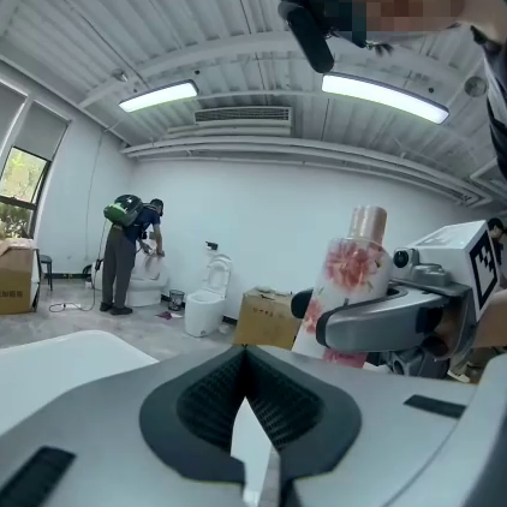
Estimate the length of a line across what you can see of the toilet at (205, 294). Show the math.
Real span ≈ 43.0 cm
Edges: (192, 292), (225, 298)
Apparent span = sqrt((225 - 192)^2 + (298 - 292)^2) = 34 px
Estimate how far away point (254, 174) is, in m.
2.655
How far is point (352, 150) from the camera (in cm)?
188.1
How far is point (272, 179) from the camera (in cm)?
258.5
